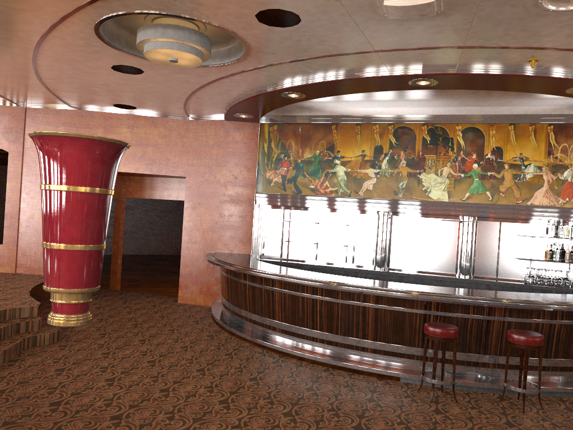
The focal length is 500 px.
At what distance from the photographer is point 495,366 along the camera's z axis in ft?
18.3

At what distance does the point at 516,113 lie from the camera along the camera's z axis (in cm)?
802

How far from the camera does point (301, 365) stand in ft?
19.7

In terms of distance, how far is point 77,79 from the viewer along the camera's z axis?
24.0 feet

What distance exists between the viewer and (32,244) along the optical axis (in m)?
9.42

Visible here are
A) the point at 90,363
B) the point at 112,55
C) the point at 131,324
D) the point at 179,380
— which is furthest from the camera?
the point at 131,324

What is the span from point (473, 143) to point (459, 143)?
0.21 metres

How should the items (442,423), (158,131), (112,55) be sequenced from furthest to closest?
(158,131) → (112,55) → (442,423)

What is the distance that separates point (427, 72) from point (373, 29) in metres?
1.34

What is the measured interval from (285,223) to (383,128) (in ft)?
8.28

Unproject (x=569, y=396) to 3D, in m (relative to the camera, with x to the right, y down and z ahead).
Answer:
(3.13, 1.93, 5.48)

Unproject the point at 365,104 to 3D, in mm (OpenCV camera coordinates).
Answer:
(1351, -2018, 8528)

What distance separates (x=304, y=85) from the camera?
21.7 feet

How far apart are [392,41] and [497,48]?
42.0 inches

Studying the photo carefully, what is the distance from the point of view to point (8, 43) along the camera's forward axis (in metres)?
5.83

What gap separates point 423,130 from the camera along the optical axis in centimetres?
853

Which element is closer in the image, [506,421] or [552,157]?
[506,421]

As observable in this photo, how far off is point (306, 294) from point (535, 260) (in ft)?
13.5

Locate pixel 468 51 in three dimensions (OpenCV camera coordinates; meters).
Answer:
(1.88, -1.76, 5.12)

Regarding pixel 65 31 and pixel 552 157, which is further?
pixel 552 157

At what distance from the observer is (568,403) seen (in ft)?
17.3

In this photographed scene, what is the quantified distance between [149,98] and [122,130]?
5.04 ft

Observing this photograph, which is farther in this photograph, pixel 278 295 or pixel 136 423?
pixel 278 295
